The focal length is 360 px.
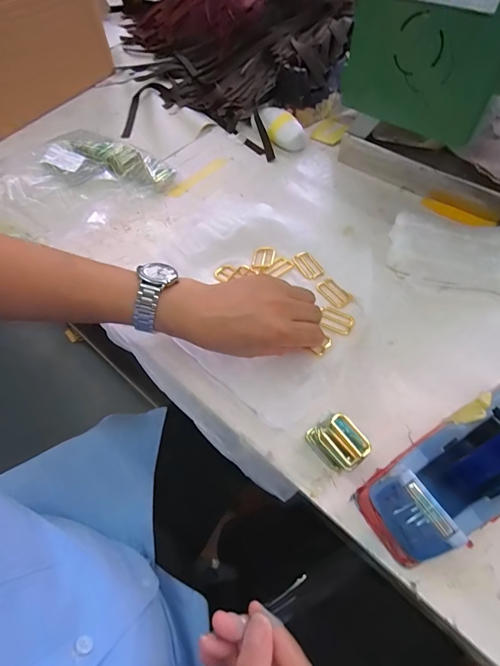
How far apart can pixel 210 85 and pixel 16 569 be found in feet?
2.765

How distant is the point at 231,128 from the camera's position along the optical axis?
688 millimetres

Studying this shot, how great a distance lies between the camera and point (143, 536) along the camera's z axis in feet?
1.298

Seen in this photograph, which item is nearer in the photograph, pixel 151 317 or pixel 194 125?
pixel 151 317

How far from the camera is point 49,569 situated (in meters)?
0.246

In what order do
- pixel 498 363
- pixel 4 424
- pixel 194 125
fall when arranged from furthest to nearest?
pixel 4 424 → pixel 194 125 → pixel 498 363

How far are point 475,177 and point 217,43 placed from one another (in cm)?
67.3

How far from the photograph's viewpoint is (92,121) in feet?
2.291

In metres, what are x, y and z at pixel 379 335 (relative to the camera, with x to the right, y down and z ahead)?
(0.158, 0.002, 0.440)

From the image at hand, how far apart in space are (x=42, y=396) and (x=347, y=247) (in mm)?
1182

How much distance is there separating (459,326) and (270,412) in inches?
10.37

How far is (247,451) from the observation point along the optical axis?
371 mm

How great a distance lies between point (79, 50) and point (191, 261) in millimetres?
626

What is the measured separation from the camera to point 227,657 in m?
0.256

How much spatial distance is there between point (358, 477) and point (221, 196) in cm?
45.5

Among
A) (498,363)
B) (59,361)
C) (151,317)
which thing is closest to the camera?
(151,317)

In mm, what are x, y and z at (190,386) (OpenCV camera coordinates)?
(-67, 59, 402)

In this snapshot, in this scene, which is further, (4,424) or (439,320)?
(4,424)

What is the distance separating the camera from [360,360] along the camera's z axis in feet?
1.388

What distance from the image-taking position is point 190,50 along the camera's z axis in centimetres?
85.3

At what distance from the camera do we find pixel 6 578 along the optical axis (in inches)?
8.35

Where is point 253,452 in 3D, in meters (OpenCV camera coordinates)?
(0.003, 0.123, 0.369)

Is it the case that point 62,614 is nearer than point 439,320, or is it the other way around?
point 62,614
